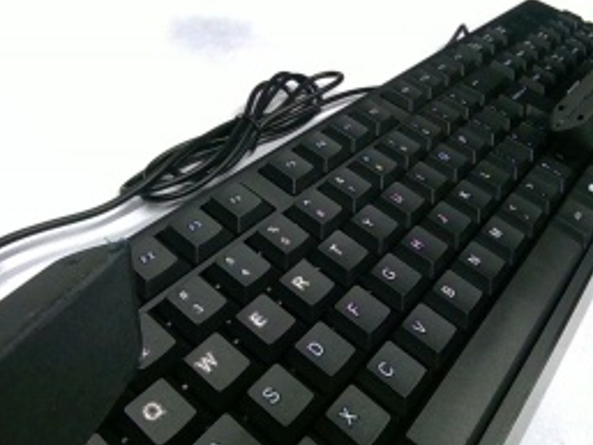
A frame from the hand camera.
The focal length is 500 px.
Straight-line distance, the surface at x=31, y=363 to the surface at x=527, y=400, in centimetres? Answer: 13.7 cm
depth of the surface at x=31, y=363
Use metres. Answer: 0.063 m
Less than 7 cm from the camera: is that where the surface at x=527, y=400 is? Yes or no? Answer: no
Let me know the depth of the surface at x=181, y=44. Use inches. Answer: 11.8 in
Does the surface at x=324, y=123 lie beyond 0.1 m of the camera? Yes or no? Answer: yes
